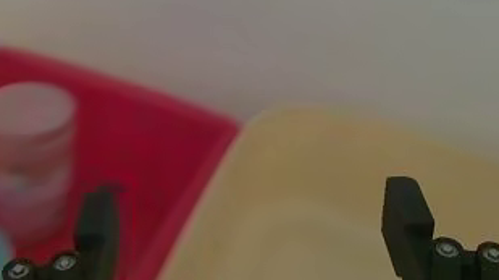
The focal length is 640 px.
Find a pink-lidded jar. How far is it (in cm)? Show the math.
Position in the image: (26, 118)
Edge pixels: (26, 83), (26, 243)
Size in pixels = 243 - 83 = 160 px
Physical size ≈ 9.2 cm
Depth = focal length * physical size / size in pixels = 640 * 9.2 / 160 = 36.8 cm
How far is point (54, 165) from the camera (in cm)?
34.6
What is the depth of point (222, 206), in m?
0.342
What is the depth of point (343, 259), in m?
0.397
